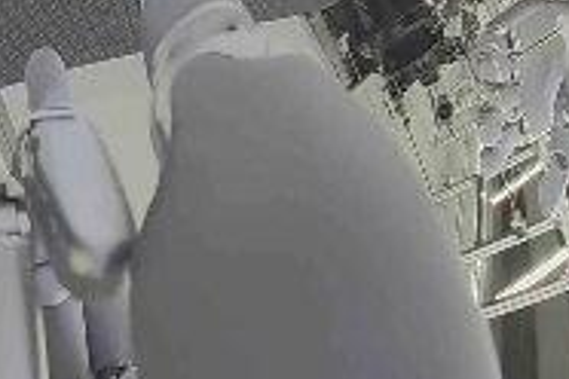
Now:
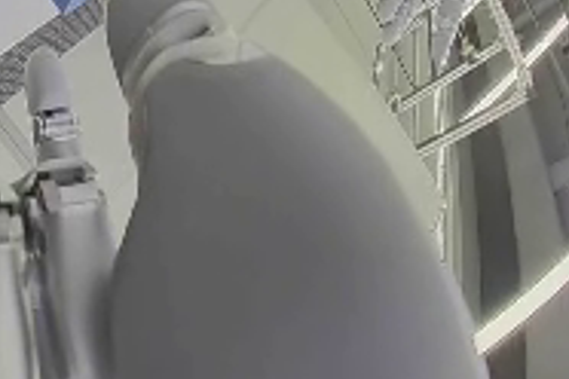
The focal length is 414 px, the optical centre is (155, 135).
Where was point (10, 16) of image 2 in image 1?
out of view
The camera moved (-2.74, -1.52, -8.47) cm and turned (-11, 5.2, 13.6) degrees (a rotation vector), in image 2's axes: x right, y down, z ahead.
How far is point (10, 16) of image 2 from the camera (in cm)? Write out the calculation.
Same point in image 1: out of view, so can't triangulate
Depth by eye ≈ 18.7 cm
